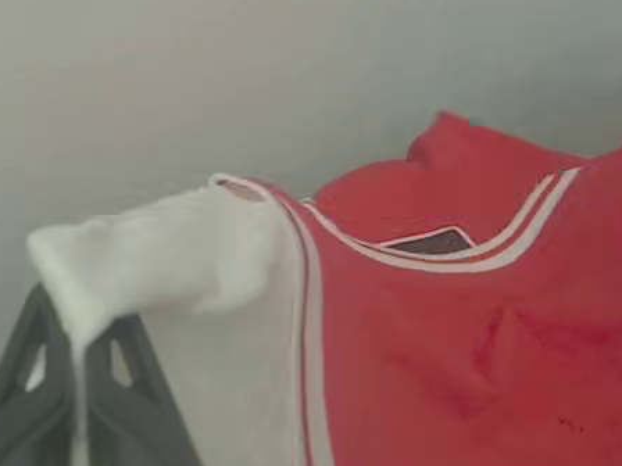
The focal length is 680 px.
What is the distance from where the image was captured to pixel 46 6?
13.94 inches

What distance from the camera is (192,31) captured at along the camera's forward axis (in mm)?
416

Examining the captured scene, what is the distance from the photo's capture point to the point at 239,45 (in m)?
0.441

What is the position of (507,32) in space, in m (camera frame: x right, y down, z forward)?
(0.143, -0.152, 0.576)

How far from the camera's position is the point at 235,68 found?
44.8 cm

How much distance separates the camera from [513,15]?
0.569m

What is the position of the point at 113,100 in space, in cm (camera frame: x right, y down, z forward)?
(-12.0, -8.3, 40.8)

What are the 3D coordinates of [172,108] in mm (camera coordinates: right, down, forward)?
(-88, -81, 436)

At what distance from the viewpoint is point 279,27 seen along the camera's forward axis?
452mm

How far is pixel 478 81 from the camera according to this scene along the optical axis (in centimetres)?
58.5

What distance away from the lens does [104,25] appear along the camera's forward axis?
1.247ft

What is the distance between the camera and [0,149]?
14.96 inches

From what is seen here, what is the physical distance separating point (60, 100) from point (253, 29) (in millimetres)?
132
